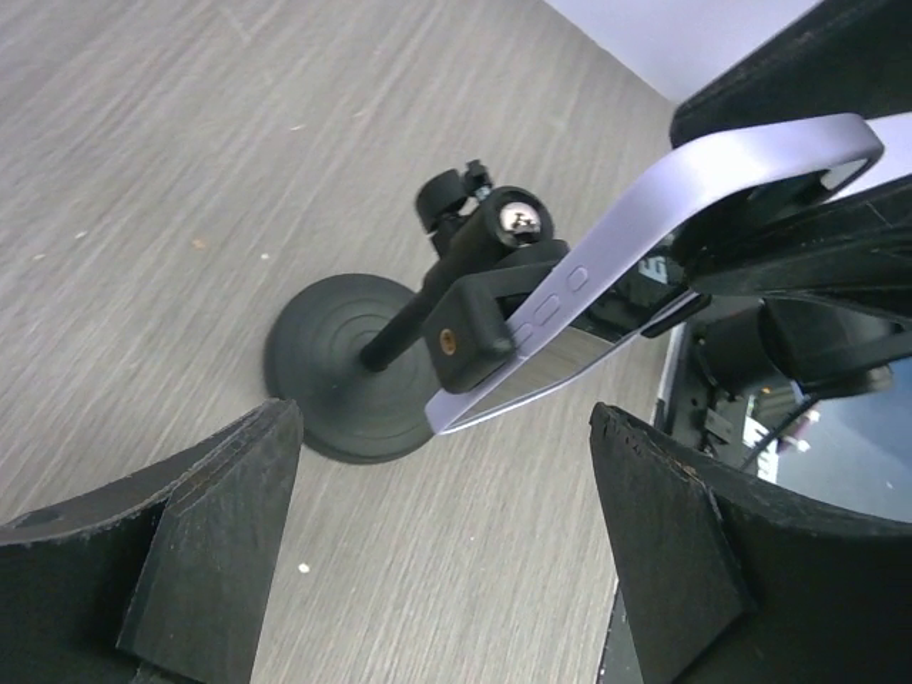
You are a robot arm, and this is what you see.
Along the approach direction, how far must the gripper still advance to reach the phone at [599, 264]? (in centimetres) About 0.6 centimetres
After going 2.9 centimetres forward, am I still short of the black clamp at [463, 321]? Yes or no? No
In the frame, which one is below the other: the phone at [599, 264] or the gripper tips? The gripper tips
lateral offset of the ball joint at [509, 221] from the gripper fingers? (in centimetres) 2.0 centimetres right
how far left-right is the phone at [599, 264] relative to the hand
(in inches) 1.3 inches right
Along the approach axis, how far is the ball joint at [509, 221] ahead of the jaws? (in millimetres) About 59 millimetres
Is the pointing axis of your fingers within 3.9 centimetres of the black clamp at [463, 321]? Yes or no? Yes
